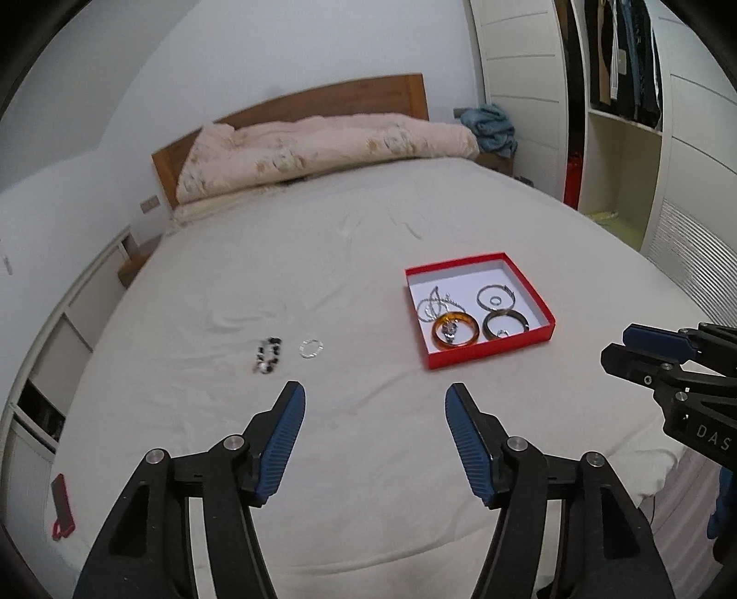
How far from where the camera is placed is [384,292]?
0.539 m

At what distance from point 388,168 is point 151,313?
115.5cm

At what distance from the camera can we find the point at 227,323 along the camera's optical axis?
1.806 ft

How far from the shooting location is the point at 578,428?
0.271 m

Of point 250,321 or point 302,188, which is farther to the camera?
point 302,188

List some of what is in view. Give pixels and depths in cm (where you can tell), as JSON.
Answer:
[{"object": "bed", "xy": [323, 258], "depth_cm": 67.5}, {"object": "small clear ring", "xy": [311, 348]}, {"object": "dark bangle", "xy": [505, 325]}, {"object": "black beaded bracelet", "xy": [268, 355]}, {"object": "thin silver hoop", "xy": [494, 305]}, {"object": "amber bangle", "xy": [454, 331]}]

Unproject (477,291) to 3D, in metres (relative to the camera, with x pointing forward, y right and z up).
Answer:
(0.488, 0.188, 0.039)

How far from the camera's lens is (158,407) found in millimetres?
401

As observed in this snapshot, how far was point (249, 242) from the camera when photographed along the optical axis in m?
0.852

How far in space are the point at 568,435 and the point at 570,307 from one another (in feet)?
0.822

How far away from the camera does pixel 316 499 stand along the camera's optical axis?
0.276 metres

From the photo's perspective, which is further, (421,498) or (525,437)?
(525,437)

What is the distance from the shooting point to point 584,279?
0.469 meters

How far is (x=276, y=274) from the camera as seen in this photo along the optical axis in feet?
2.159

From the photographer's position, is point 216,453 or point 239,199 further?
point 239,199

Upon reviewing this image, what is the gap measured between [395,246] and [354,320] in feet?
0.835

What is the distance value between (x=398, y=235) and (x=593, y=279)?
19.11 inches

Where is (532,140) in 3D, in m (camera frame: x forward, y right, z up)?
(1.311, 0.981, 1.069)
